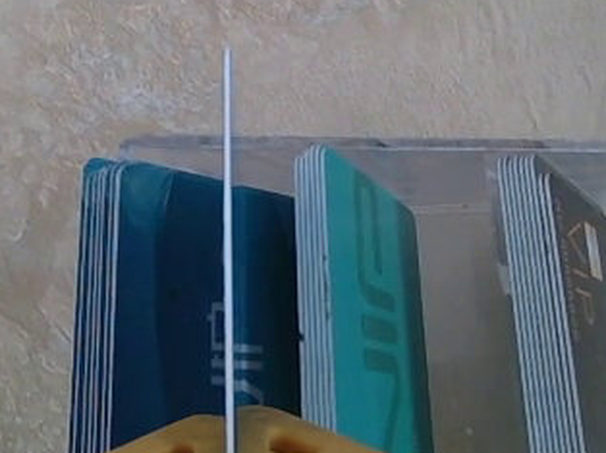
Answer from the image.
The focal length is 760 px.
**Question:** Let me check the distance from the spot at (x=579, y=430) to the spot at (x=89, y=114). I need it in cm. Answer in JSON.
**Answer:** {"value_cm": 14.1}

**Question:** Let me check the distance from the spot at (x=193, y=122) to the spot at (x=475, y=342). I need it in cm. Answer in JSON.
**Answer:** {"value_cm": 9.0}

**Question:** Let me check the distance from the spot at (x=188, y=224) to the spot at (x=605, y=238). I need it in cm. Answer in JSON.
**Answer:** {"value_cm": 9.2}

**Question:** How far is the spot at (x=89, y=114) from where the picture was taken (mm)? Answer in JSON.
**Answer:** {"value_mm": 201}

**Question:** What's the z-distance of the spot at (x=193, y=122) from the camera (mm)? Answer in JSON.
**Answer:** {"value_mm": 199}

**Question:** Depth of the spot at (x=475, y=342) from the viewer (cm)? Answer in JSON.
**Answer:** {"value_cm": 18.5}

